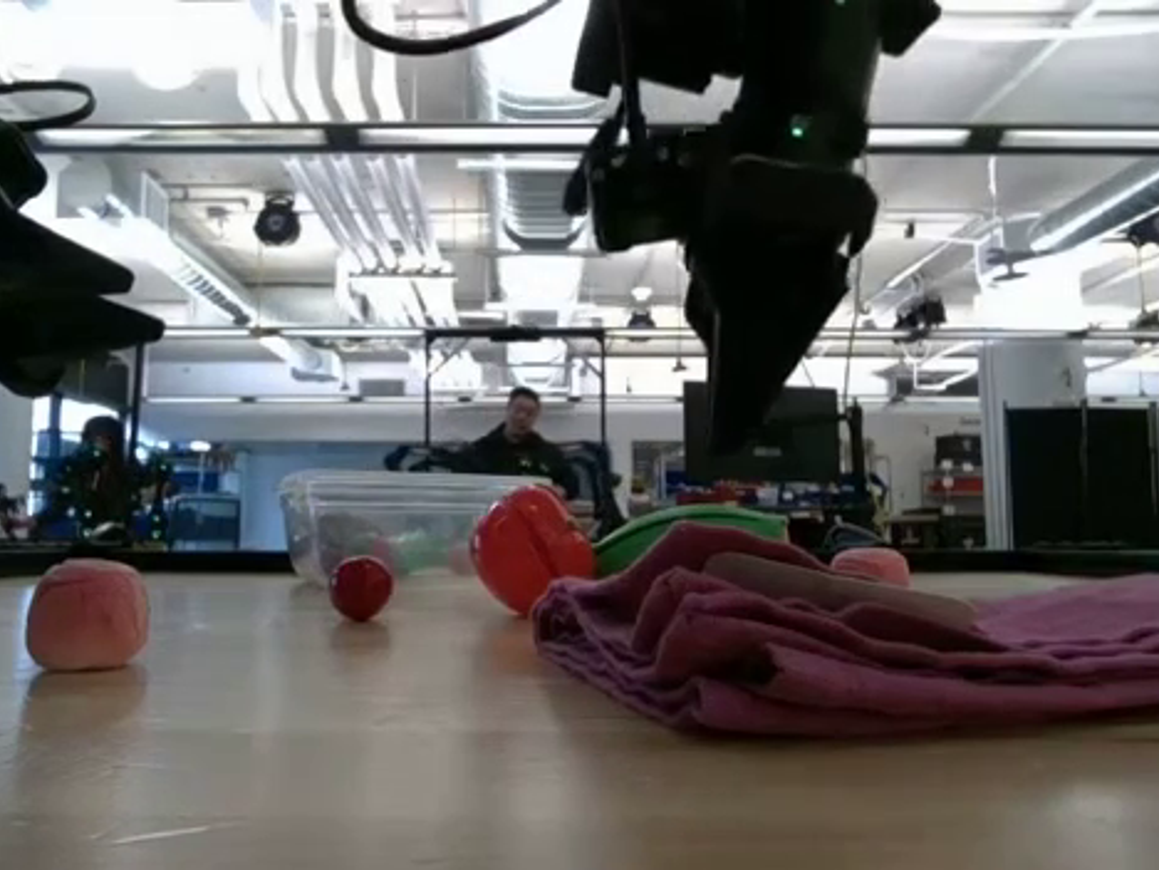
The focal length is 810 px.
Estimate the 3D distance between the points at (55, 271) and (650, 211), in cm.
27.0
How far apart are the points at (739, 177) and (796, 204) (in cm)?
2.1
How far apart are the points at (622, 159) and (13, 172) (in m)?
0.322
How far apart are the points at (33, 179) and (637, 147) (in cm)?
33.1
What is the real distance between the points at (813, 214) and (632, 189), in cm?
9.5
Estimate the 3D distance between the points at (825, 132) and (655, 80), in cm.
8.0
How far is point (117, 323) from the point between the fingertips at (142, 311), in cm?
3.1
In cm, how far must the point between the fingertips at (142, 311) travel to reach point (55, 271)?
4.4
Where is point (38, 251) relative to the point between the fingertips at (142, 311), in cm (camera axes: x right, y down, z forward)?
-3.0, -2.1, -3.6
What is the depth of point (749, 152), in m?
0.272
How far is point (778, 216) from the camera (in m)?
0.269
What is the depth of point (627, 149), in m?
0.331
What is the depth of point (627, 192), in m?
0.343
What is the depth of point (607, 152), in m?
0.333
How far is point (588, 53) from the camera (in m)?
0.355
